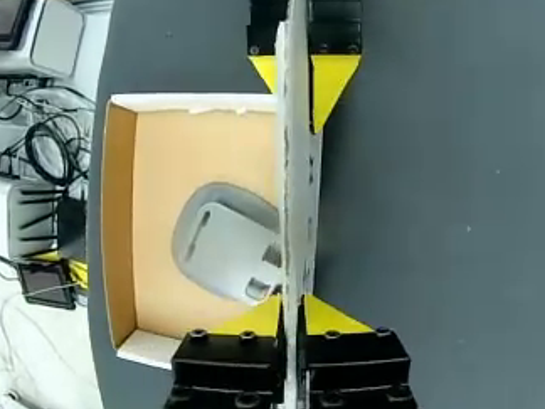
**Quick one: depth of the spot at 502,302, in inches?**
9.7 in.

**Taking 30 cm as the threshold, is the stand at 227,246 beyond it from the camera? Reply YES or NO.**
NO.

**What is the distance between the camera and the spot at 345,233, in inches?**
10.1 in.

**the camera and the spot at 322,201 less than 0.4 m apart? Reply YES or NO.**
YES.

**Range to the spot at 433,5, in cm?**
22.8 cm.

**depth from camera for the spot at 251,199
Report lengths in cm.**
25.8 cm.

